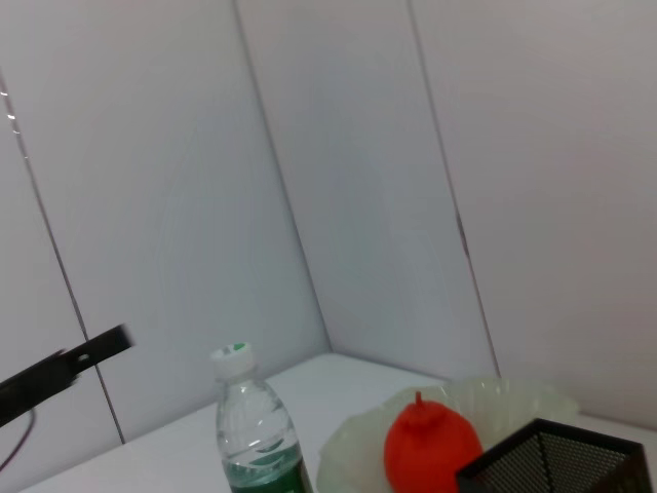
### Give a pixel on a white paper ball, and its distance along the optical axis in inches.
white paper ball not found

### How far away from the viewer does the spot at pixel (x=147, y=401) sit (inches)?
35.2

